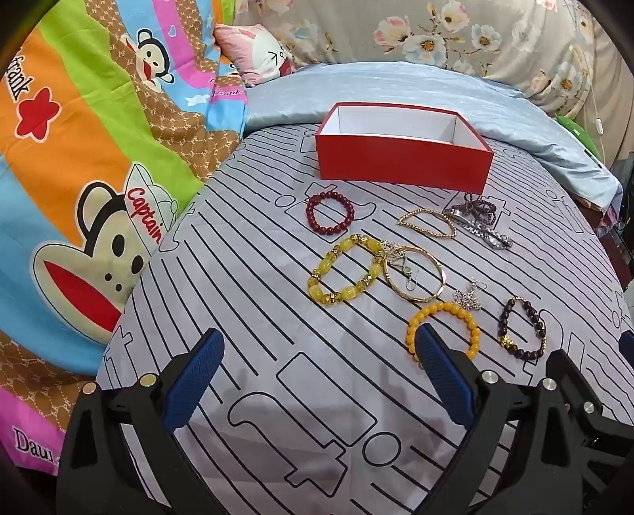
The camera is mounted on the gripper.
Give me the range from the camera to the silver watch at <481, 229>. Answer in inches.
9.0 in
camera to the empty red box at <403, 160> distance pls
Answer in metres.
0.268 m
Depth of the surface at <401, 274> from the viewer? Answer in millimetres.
210 mm
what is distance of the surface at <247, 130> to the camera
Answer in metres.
0.493 m
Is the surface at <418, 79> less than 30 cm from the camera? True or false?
False
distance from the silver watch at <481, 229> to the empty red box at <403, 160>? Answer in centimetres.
12.5 cm
